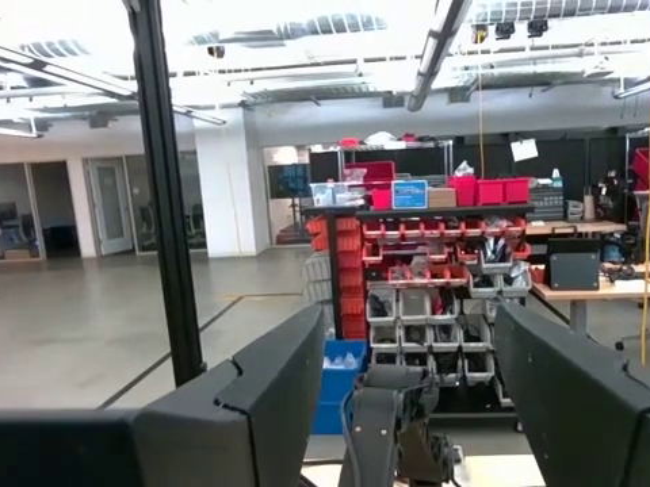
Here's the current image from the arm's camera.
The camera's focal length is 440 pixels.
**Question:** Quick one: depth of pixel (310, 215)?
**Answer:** ~291.0 centimeters.

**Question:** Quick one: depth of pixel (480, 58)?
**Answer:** ~468.1 centimeters.

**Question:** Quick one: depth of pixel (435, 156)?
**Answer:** ~422.1 centimeters.

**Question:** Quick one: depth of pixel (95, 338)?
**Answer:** ~397.1 centimeters.

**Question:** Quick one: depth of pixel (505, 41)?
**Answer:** ~447.3 centimeters.

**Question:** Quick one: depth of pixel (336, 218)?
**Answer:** ~281.5 centimeters.

